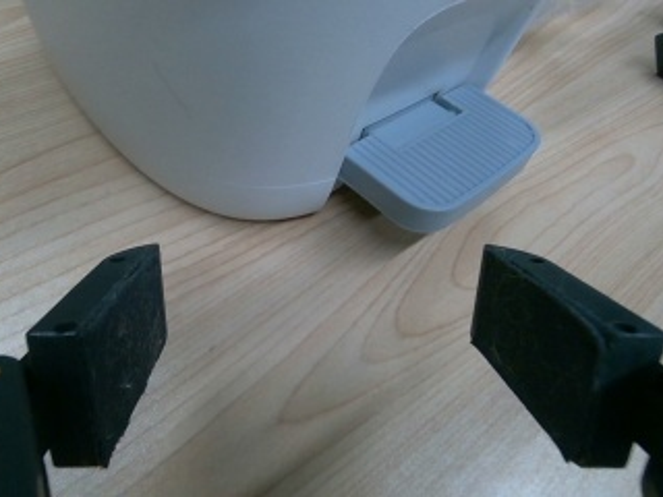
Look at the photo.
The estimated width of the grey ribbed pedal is 4.3 cm.
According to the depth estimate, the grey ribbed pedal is 14.5 cm from the camera.
